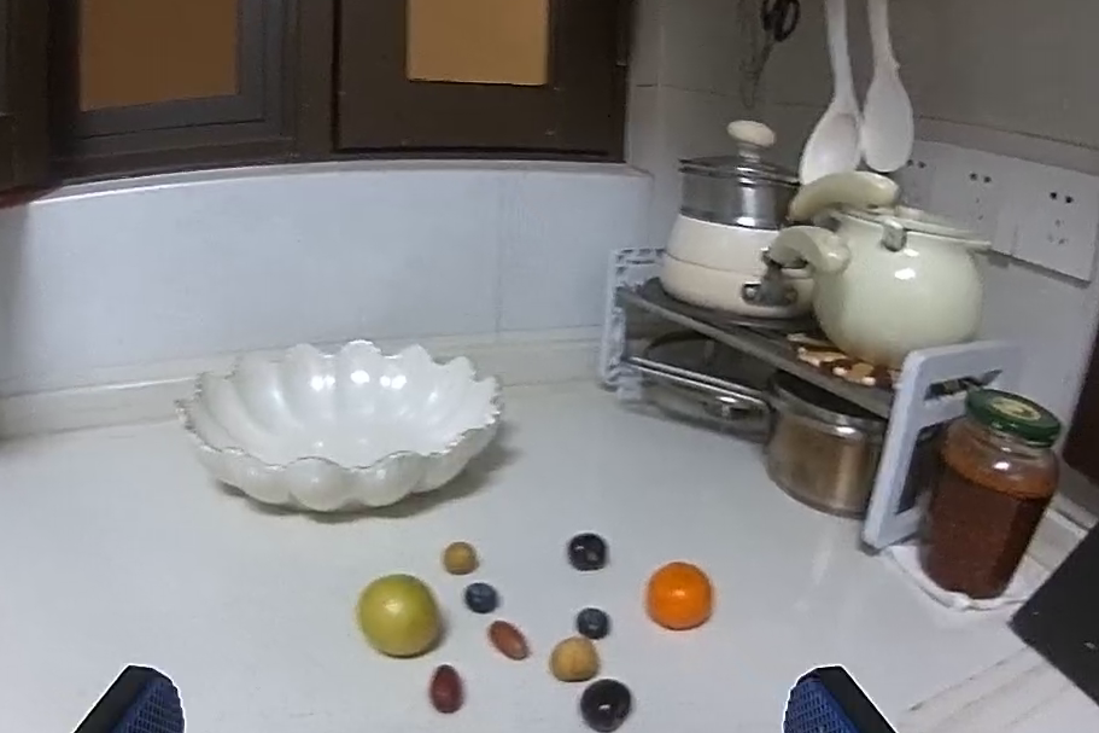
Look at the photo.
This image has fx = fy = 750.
Which direction, left or right, is a sideways-moving arm going if it passes over the sauce jar before the green apple? -> Left.
After an up-down flip of the picture, where would the green apple sit relative to the sauce jar: right or left? -> Left.
If objects in the photo were listed from top to bottom, which of the green apple or the sauce jar would come earlier? -> The sauce jar.
If the robot turned its wrist camera as little as possible so that the pot rack @ [788, 345] just slipped out of view, would it turn right or left? -> Left.
